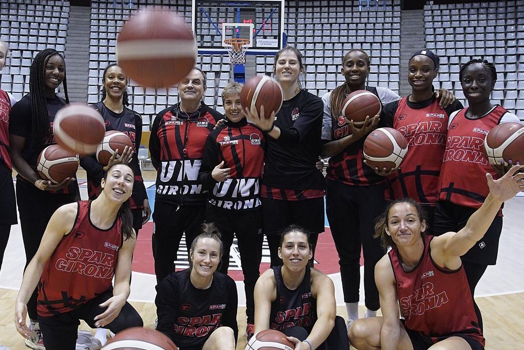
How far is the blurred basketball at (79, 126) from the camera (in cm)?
275.8
